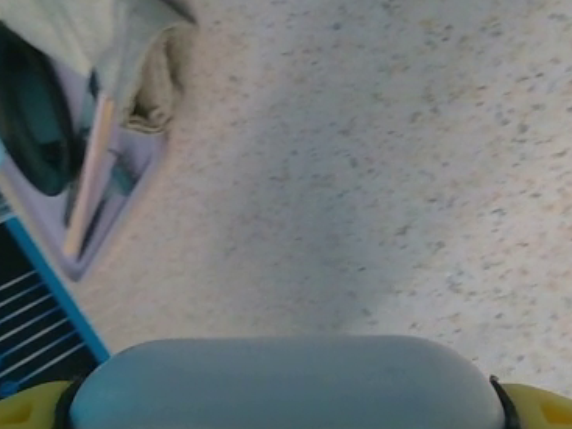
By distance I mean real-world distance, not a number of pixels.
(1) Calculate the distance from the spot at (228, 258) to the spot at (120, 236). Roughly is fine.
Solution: 145 millimetres
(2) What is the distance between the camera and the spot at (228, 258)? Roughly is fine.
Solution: 401 millimetres
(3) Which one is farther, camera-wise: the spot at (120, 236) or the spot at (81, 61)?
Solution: the spot at (120, 236)
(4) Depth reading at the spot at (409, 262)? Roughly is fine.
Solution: 287 millimetres
